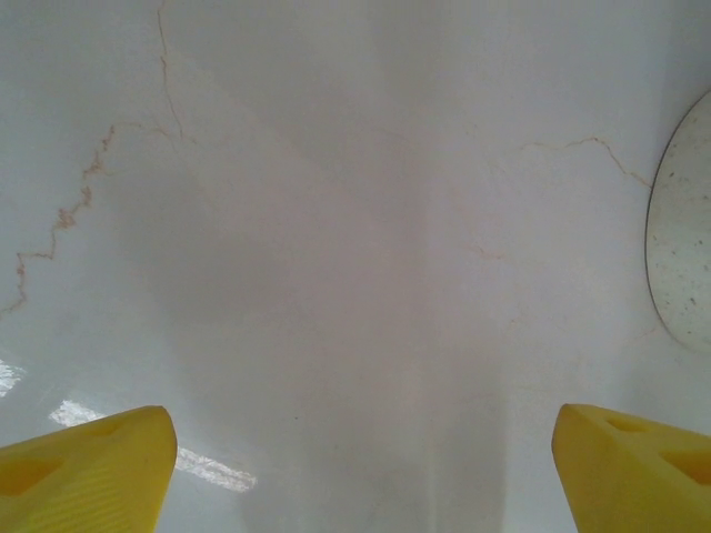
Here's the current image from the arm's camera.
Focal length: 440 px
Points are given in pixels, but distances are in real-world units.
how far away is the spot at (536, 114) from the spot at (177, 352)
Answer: 9.1in
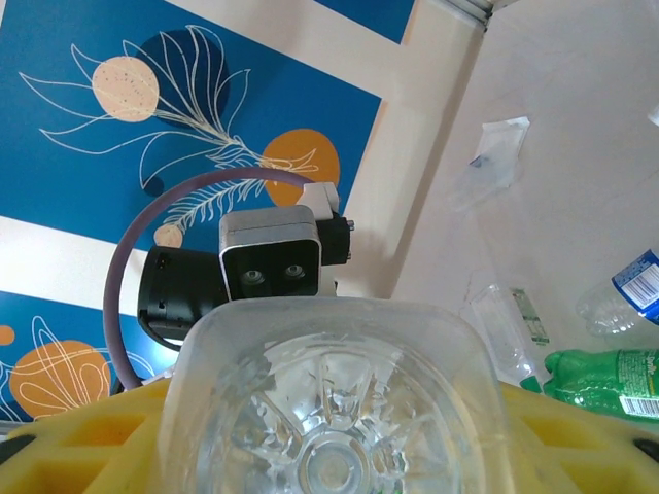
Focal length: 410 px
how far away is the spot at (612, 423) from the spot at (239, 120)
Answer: 28.9in
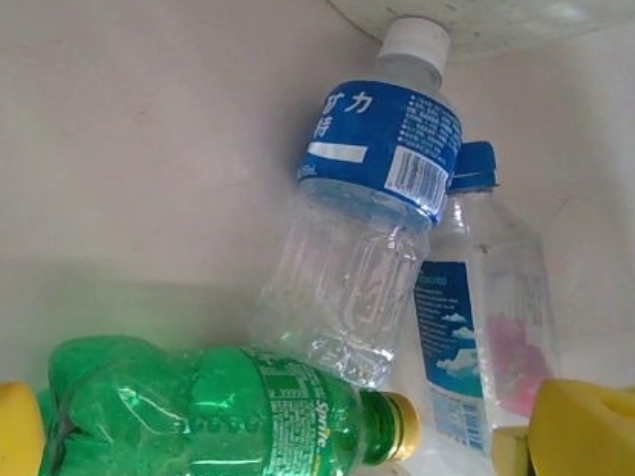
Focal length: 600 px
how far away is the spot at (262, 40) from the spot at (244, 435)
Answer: 6.8in
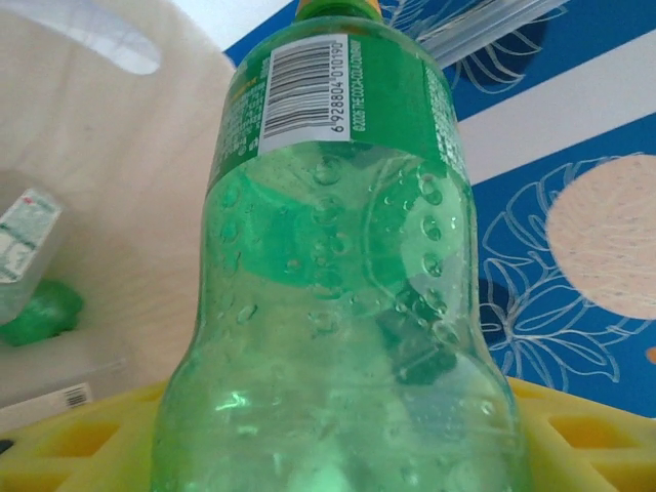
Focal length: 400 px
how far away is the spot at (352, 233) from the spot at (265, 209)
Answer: 0.7in
